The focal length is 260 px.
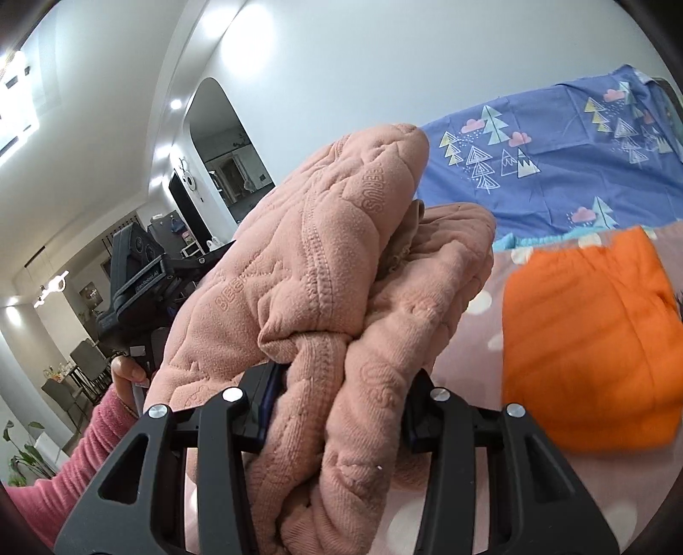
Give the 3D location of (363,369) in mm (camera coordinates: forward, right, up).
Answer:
(74, 7, -27)

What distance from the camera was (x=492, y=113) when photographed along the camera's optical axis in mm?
679

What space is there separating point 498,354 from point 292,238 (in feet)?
1.129

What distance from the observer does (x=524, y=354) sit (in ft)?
0.656

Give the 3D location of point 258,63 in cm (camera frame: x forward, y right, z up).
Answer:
(133.0, -56.2, 150.9)

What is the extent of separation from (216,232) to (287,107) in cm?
240.4

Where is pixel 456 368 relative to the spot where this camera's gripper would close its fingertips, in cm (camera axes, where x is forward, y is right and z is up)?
(19.7, 16.6, -9.2)

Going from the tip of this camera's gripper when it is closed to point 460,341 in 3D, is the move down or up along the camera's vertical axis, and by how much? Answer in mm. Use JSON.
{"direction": "down", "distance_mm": 78}

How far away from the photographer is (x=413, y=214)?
11.4 centimetres

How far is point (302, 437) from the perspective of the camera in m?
0.067

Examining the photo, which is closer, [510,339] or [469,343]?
[510,339]

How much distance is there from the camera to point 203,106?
237.3cm

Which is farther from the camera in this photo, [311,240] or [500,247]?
[500,247]

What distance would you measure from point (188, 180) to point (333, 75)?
2879 mm

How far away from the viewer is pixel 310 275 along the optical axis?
87 millimetres

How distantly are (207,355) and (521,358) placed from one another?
26.0 centimetres

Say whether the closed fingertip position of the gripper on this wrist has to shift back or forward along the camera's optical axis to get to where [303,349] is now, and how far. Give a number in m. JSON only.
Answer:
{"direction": "back", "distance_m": 0.048}

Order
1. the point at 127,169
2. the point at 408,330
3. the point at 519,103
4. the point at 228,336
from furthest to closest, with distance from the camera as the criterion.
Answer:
the point at 127,169, the point at 519,103, the point at 228,336, the point at 408,330

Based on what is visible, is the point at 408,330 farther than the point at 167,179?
No

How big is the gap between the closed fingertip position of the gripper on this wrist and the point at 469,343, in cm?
35.4

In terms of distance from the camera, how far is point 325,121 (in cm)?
130.2

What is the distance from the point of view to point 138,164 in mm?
2791

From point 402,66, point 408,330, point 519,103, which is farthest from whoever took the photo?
point 402,66

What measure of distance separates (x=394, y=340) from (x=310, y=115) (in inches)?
63.61

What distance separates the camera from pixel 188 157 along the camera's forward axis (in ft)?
8.938

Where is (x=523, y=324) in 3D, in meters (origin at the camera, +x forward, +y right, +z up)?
(0.237, 0.208, -0.053)

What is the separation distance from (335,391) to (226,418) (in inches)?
1.37
